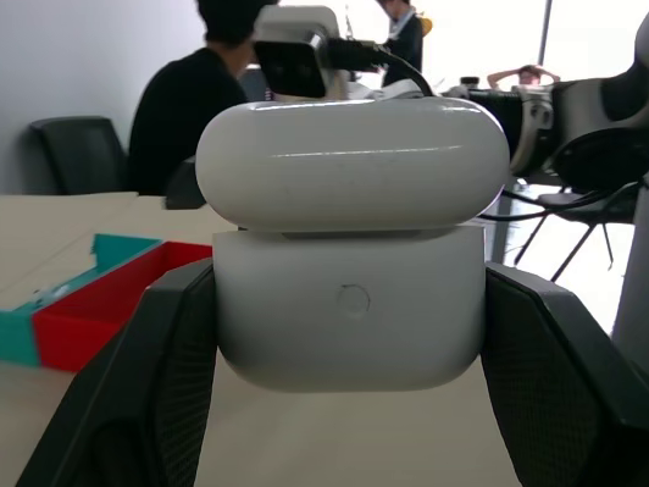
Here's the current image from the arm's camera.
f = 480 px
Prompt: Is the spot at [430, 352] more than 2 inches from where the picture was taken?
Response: Yes.

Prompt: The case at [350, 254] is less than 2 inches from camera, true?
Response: No.

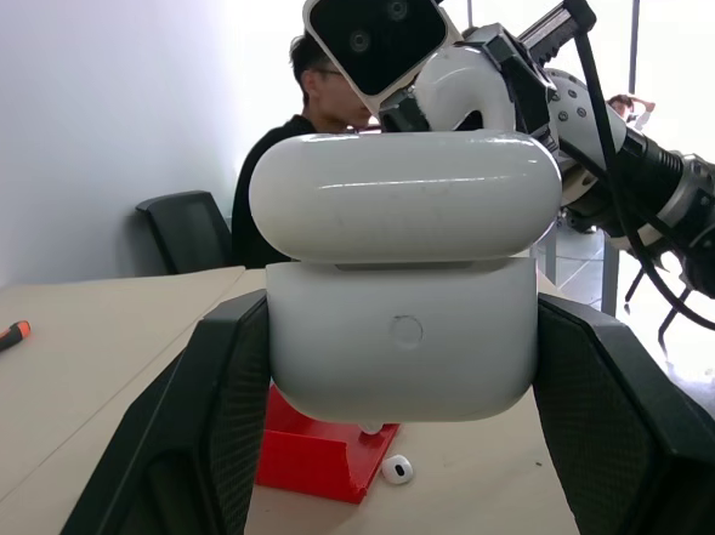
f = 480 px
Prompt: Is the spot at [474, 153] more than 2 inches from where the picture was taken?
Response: Yes.

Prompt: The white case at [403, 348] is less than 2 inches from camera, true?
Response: No.

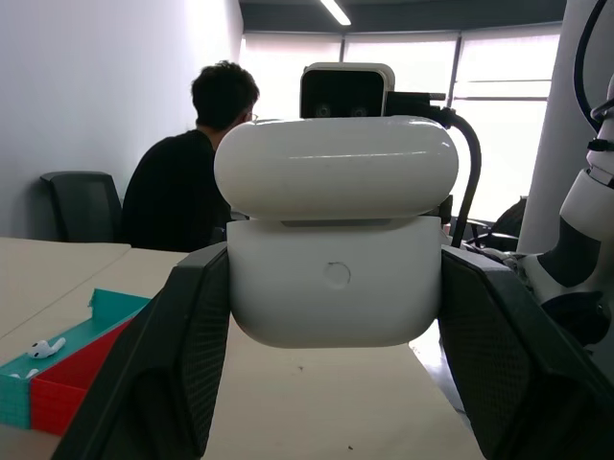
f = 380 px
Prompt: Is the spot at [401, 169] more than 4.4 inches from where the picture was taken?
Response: No.

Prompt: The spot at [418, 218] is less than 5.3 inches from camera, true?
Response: Yes.

